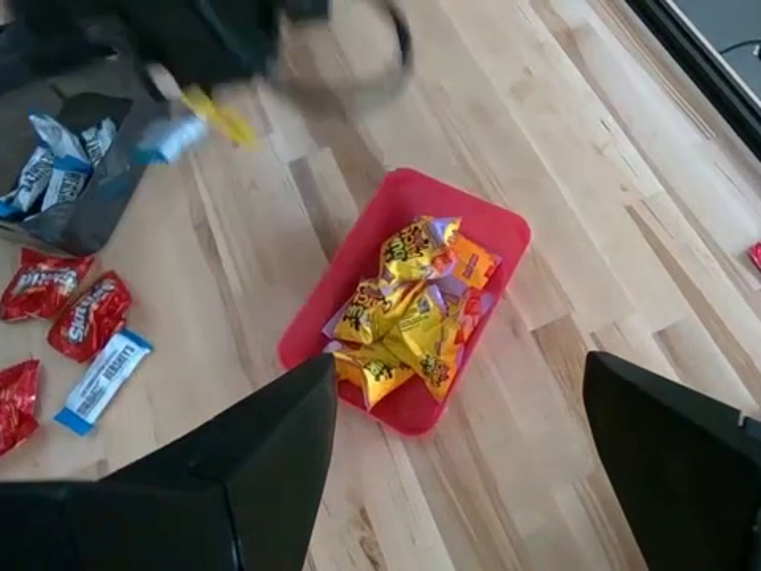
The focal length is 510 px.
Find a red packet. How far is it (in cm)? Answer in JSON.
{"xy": [89, 319], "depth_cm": 42.5}
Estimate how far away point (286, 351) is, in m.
0.368
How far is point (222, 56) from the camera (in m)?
0.271
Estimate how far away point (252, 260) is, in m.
0.464
